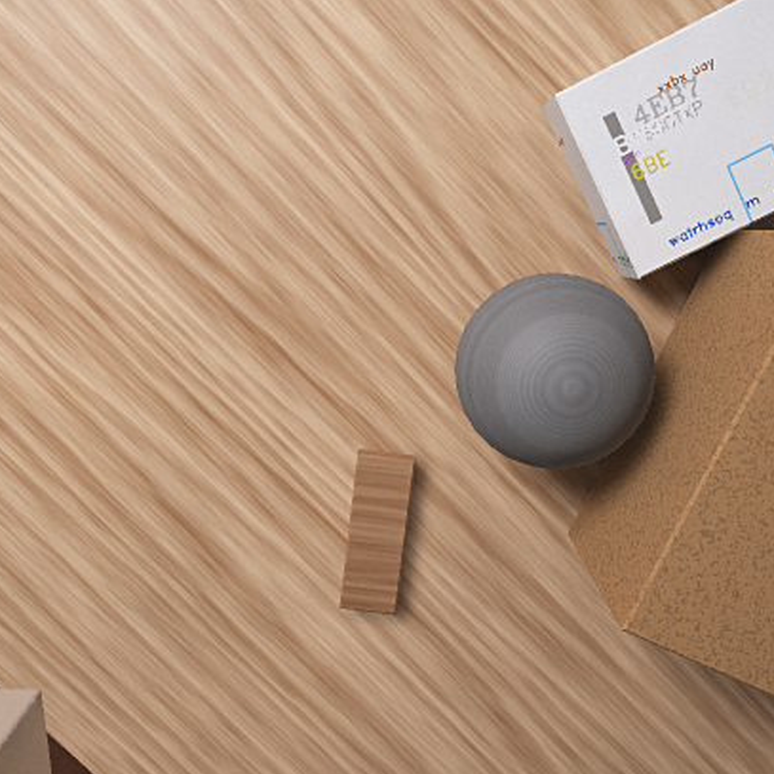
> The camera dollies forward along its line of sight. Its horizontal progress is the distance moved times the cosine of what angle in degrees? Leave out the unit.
79
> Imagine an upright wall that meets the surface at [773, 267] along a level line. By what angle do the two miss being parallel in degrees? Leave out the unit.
0
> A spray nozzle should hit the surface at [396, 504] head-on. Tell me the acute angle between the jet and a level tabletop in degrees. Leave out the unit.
90
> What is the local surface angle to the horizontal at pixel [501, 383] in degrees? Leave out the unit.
38
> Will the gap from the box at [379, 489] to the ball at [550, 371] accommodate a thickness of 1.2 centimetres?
yes
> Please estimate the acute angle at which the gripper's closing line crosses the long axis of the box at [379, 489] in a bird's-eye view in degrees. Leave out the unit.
83
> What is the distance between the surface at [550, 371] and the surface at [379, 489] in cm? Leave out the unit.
8.0
